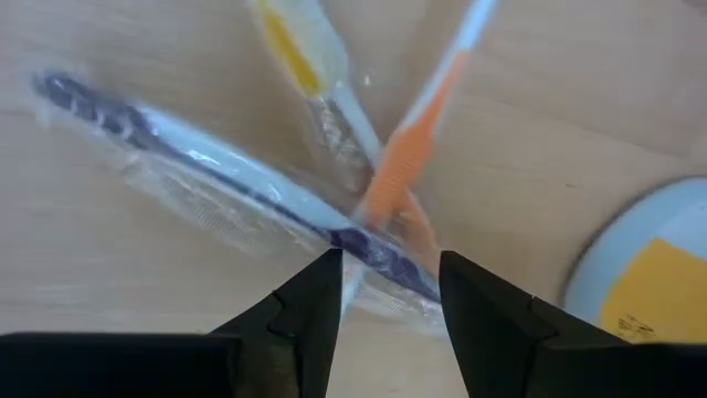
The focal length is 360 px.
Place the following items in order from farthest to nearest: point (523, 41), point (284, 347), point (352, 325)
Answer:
point (352, 325) → point (523, 41) → point (284, 347)

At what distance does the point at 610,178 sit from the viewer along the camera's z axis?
140 millimetres

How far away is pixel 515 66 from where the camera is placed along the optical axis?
0.11 metres

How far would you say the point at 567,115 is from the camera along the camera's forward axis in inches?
4.87

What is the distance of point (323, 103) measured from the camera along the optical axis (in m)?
0.10

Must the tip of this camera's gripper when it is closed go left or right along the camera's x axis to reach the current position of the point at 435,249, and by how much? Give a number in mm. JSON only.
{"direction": "right", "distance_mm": 19}

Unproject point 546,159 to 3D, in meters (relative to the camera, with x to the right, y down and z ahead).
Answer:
(0.069, -0.016, 0.129)

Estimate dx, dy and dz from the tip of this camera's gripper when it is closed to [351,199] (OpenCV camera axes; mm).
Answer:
(-12, -20, 7)

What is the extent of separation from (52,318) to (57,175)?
0.05 m

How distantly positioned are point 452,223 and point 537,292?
0.196 feet

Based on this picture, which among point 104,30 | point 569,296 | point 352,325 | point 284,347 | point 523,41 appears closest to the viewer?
point 284,347

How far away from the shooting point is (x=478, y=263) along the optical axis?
0.462 feet

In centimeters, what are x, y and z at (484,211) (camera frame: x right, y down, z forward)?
(4.7, 0.3, 13.2)

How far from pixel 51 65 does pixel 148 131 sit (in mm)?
25

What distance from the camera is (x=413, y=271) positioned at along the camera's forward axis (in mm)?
129

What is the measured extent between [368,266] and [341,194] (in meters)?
0.03

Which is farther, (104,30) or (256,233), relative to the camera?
(256,233)

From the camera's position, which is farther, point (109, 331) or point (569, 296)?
point (569, 296)

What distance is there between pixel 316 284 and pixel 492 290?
0.126ft

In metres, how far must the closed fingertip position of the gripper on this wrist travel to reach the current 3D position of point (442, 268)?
0.02

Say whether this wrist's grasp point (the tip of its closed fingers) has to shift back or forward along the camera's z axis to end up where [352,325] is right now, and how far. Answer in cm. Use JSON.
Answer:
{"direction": "forward", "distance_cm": 2.7}

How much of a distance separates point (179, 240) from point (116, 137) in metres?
0.03

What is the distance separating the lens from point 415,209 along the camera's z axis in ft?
0.40

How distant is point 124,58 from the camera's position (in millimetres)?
88

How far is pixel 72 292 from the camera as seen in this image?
10.8 cm

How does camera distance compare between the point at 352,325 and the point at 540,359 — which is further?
the point at 352,325

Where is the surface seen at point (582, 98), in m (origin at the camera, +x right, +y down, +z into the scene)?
(0.078, -0.036, 0.123)
